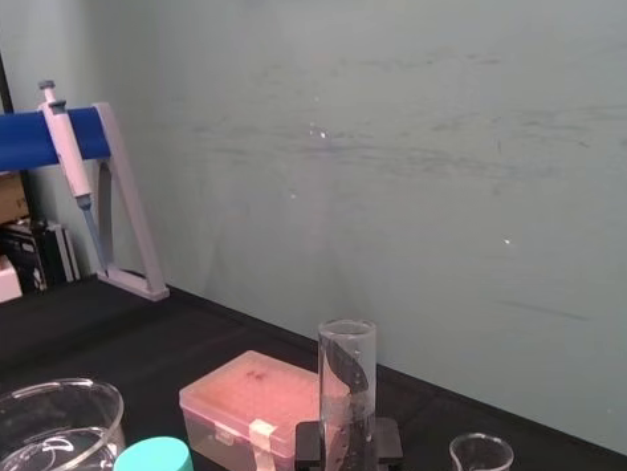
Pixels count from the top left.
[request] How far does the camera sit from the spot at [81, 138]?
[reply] ~69.5 cm
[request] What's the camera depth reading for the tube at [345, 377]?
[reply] ~15.3 cm
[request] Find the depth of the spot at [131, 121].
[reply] ~129.2 cm
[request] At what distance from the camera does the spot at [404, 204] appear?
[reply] ~80.4 cm
